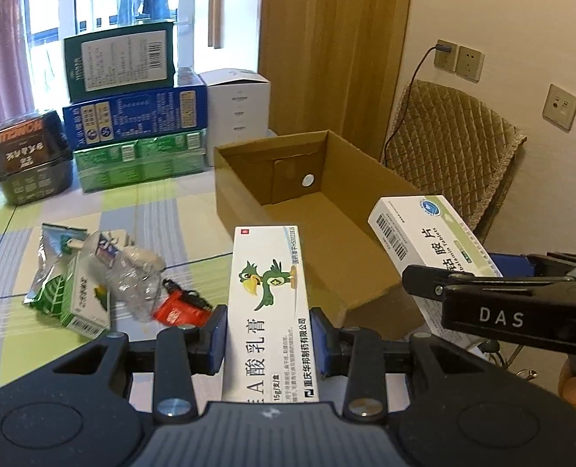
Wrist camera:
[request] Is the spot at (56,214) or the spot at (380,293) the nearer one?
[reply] The spot at (380,293)
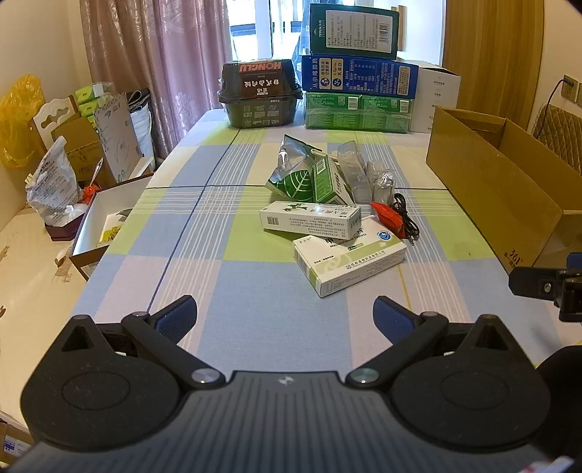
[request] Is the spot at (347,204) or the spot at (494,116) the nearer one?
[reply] The spot at (347,204)
